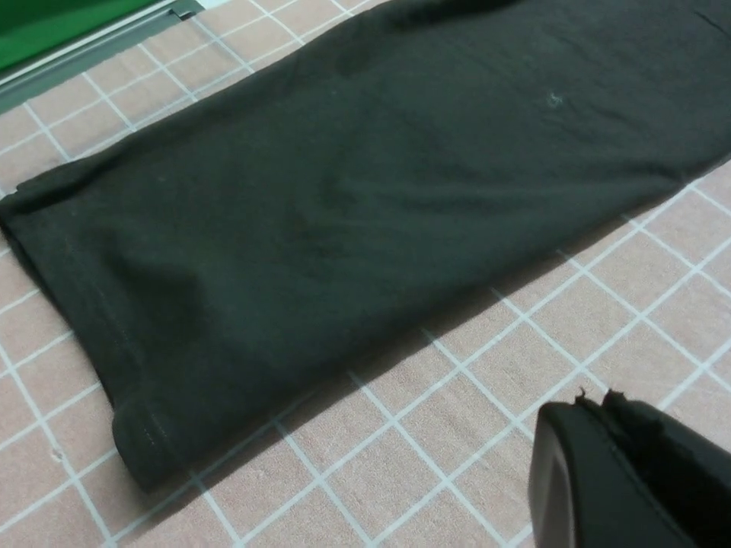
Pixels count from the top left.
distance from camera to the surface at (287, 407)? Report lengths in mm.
358 millimeters
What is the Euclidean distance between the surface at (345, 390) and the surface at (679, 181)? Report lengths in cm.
25.0 centimeters
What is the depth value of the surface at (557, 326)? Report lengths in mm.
386 millimeters
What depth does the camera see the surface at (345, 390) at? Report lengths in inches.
14.4 inches
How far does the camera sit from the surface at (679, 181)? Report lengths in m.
0.441 meters
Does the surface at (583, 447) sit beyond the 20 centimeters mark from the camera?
nope
